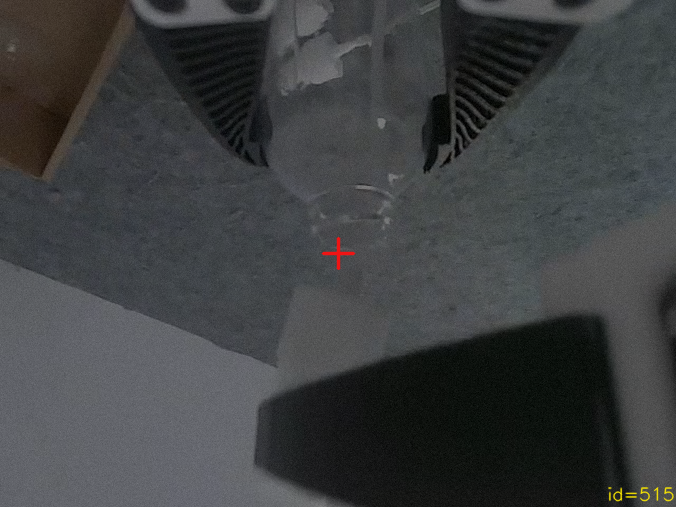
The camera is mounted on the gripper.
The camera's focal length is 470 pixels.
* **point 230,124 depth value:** 10.6 centimeters
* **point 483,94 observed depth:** 9.6 centimeters
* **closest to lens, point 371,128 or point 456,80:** point 456,80
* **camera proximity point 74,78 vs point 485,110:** point 485,110
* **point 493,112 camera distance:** 10.0 centimeters
